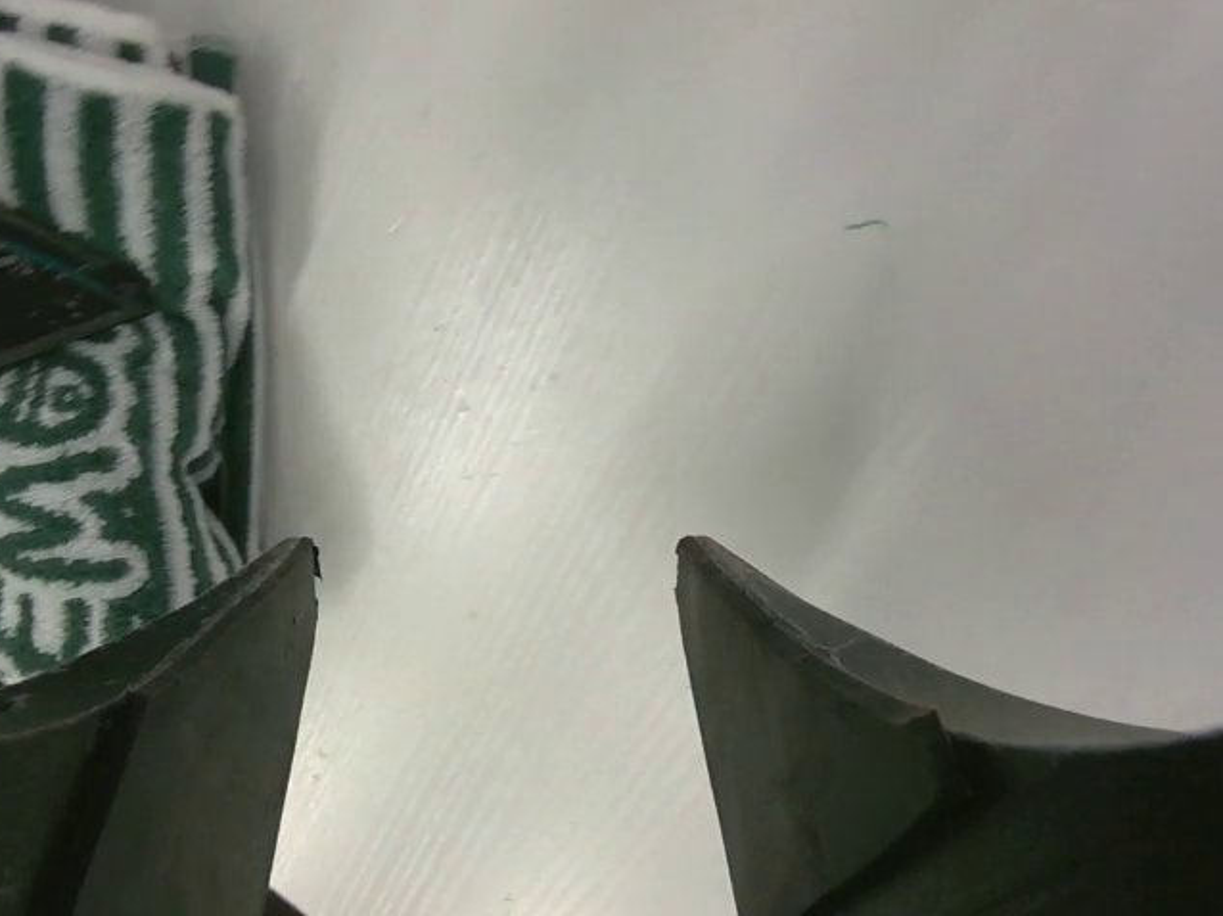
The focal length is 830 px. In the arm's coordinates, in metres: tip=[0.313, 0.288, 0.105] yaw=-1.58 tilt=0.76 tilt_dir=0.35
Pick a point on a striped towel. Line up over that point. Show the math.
Striped towel: pixel (75, 115)
Spot straight below the gripper: (605, 457)
Offset right in the picture: about -0.124 m
Offset up in the picture: about 0.091 m
Picture right, in the arm's axes = (cos(yaw), sin(yaw)) = (cos(-1.58), sin(-1.58)) = (-0.009, -1.000)
Picture up, in the arm's axes = (-sin(yaw), cos(yaw)) = (1.000, -0.009)
Move = offset right * picture right + offset up * picture up = -0.124 * (-0.009, -1.000) + 0.091 * (1.000, -0.009) = (0.092, 0.123) m
New position = tip + move = (0.313, 0.288) + (0.092, 0.123) = (0.405, 0.411) m
Length of the move = sqrt(0.092^2 + 0.123^2) = 0.154 m
Lined up before the move (within 0.02 m)? 0.154 >= 0.02, so no
